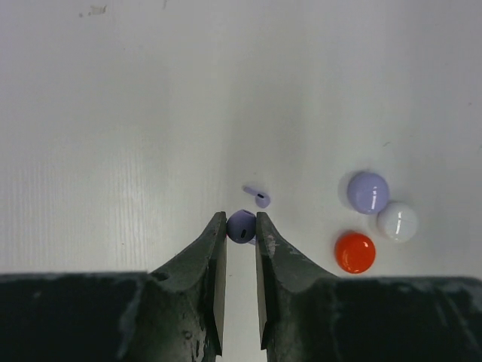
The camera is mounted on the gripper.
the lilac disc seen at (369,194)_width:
49 millimetres
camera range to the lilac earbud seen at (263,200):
333 millimetres
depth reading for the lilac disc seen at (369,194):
340 millimetres
